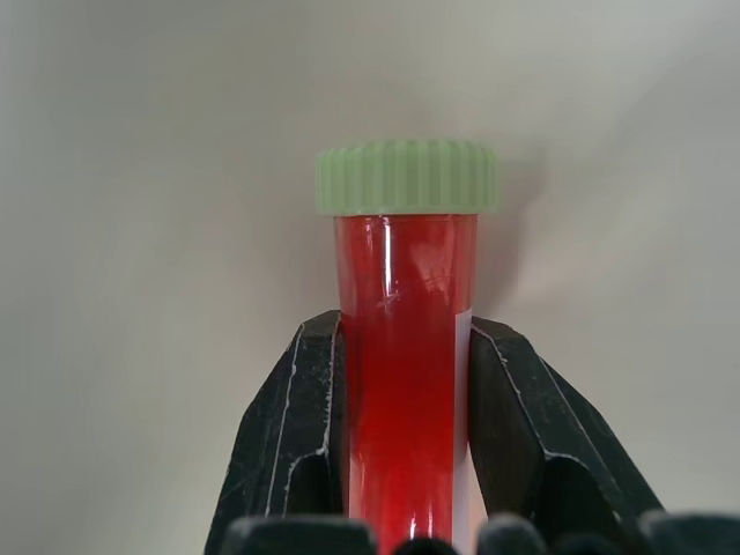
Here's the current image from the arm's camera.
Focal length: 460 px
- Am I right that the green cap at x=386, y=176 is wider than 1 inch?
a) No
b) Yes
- a
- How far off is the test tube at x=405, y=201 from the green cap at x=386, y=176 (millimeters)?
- 5 millimeters
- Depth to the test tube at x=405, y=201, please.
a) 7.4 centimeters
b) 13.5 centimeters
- a
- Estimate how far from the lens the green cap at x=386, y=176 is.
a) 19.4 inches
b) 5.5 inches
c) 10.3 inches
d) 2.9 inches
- d
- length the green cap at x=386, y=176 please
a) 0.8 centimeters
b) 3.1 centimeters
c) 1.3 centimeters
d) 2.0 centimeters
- b
